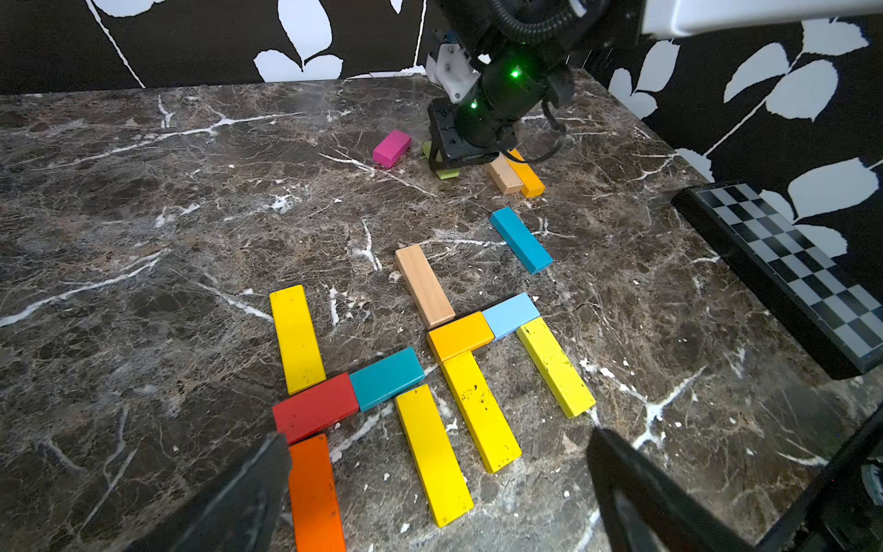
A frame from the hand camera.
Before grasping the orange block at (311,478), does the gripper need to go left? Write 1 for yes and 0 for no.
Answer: 1
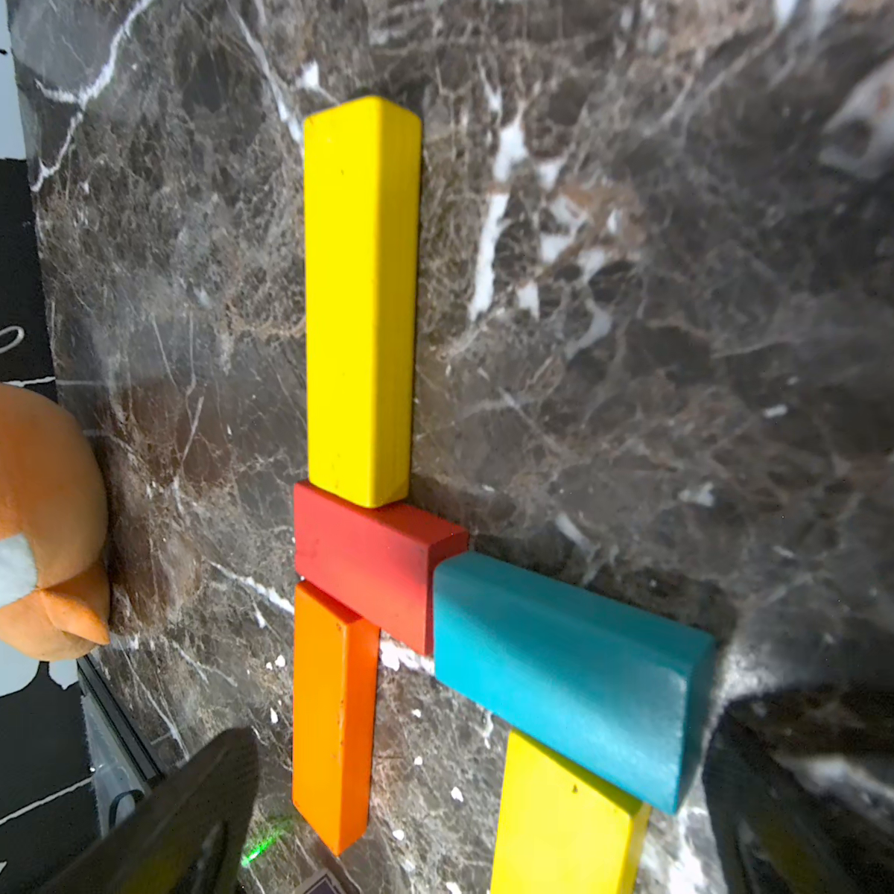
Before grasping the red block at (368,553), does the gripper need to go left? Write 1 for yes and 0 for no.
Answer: 1
